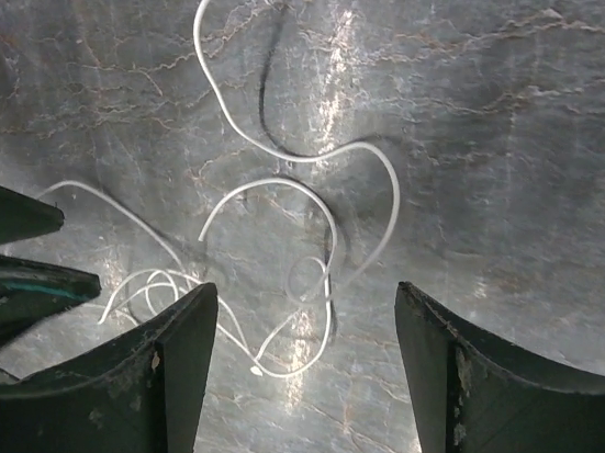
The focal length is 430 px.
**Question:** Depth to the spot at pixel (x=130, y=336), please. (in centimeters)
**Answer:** About 9.9 centimeters

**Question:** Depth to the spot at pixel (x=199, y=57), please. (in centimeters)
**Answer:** About 16.4 centimeters

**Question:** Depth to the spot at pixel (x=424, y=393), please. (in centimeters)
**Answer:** About 11.2 centimeters

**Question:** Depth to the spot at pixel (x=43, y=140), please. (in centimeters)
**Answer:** About 22.4 centimeters

